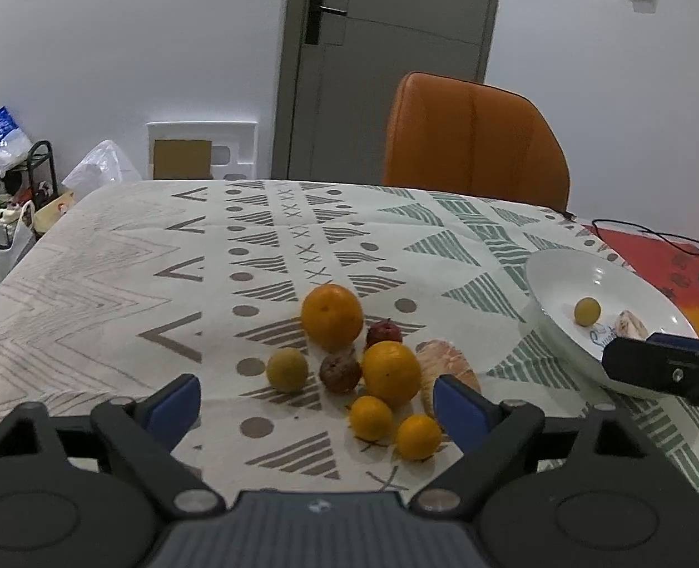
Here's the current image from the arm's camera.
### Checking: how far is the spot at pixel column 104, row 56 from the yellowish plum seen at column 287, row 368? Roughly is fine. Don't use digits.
One thousand seven hundred seventeen millimetres.

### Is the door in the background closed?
Yes, it looks closed.

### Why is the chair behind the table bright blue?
The chair behind the table is actually orange-brown, not bright blue.

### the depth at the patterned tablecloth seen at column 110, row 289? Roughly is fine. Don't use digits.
Two hundred ninety-two millimetres.

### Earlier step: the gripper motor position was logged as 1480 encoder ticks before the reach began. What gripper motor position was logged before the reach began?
1480 encoder ticks

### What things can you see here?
There are several round fruits and a peeled piece on a patterned tablecloth, a bowl with items in it, a chair, a door, some bags and a black gripper.

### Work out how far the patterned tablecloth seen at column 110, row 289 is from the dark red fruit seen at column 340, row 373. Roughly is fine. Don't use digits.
One hundred ninety-seven millimetres.

